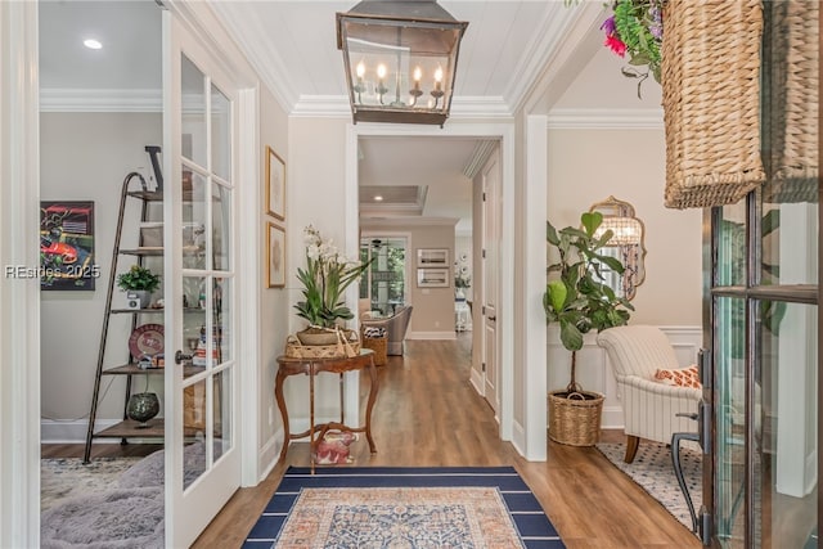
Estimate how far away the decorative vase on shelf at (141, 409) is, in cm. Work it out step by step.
Opposite edges: (143, 392), (143, 428)
Physical size ≈ 24.9 cm
Size in pixels = 428 - 392 = 36 px
Focal length ≈ 480 px
Distance = focal length * physical size / size in pixels = 480 * 24.9 / 36 = 332.0 cm
